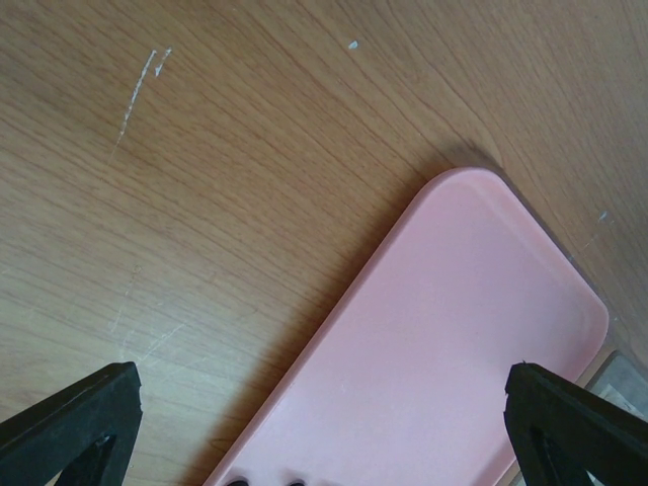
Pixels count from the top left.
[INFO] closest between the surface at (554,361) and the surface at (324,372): The surface at (324,372)
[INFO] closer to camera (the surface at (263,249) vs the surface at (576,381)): The surface at (263,249)
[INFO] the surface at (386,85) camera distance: 17.0 centimeters
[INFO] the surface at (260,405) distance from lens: 20.2 centimeters
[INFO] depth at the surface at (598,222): 26.3 centimeters
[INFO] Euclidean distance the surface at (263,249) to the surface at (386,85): 8.9 centimeters
